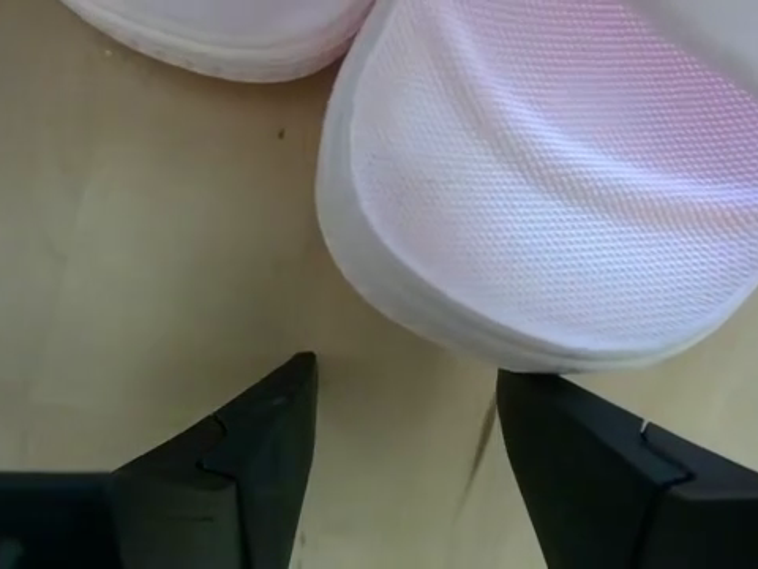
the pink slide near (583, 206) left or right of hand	right
